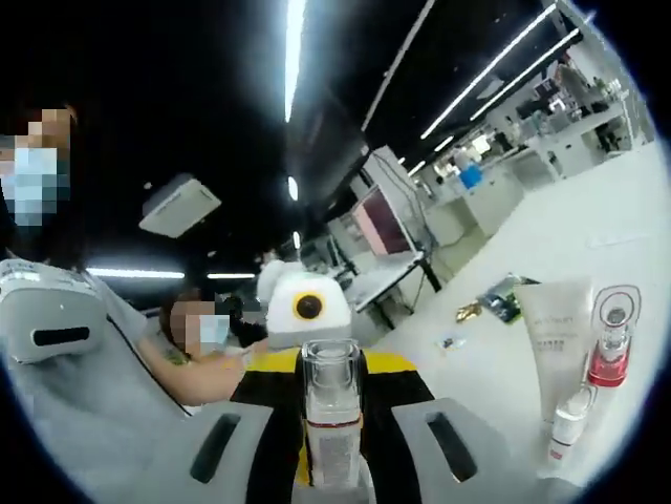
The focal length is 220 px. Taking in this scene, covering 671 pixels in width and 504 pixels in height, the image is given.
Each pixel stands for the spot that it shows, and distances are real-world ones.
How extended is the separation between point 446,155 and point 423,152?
575 millimetres

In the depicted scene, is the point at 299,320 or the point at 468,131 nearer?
the point at 299,320

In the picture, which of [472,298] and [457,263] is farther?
[457,263]

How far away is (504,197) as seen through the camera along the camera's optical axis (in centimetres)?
186.7

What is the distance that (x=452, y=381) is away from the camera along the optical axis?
27.3cm

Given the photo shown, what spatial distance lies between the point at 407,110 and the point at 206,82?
368.7cm

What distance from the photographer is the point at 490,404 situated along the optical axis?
18.1cm

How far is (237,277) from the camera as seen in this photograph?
15.457ft

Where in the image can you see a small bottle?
[567,422]

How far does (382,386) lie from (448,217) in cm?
373.4

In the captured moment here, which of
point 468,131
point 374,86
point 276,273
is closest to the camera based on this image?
point 276,273

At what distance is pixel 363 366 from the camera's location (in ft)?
0.314

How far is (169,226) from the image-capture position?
2.484m

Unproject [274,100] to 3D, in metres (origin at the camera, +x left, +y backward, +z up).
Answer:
(0.616, -1.915, 1.633)

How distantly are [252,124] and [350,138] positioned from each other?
7.164 feet

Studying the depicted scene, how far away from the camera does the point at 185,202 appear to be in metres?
2.284

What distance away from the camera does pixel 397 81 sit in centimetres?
264.5

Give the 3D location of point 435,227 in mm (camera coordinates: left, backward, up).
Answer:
(-1732, -3430, 437)
